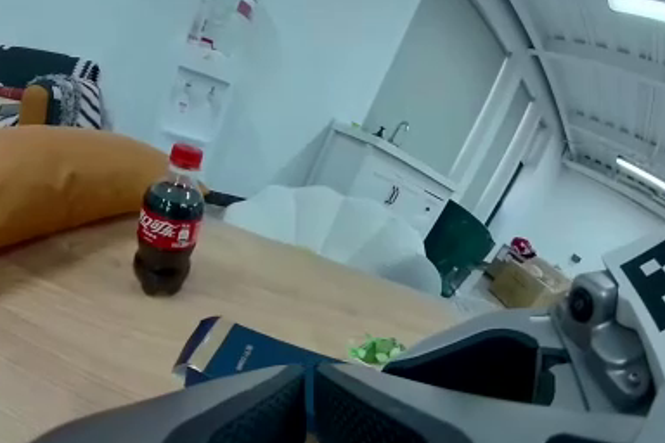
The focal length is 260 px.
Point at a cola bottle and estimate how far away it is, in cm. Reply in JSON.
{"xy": [170, 217], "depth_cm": 21.6}
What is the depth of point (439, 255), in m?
2.208
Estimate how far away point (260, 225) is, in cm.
101.2
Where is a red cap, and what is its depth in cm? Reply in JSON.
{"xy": [186, 156], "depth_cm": 20.9}
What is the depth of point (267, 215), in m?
1.062
